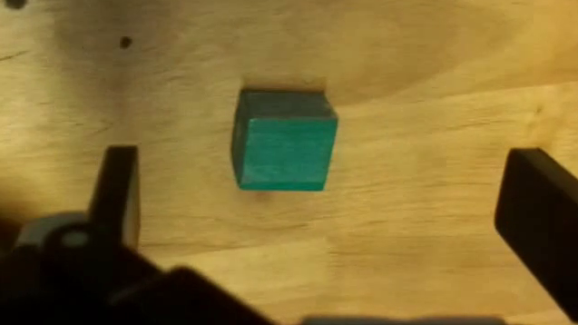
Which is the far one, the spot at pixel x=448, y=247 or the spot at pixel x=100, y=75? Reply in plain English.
Comparing the spot at pixel x=448, y=247 with the spot at pixel x=100, y=75, the object at greater depth is the spot at pixel x=448, y=247.

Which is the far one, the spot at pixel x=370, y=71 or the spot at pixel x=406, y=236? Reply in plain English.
Comparing the spot at pixel x=370, y=71 with the spot at pixel x=406, y=236, the object at greater depth is the spot at pixel x=406, y=236.

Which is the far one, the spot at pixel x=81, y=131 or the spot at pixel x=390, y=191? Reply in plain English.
Comparing the spot at pixel x=81, y=131 with the spot at pixel x=390, y=191, the object at greater depth is the spot at pixel x=390, y=191.

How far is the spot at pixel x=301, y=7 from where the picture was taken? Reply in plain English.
The image puts the spot at pixel x=301, y=7 at a depth of 29.5cm.

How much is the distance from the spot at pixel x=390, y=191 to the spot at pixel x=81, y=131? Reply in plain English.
The real-world distance between the spot at pixel x=390, y=191 and the spot at pixel x=81, y=131 is approximately 15.9cm.

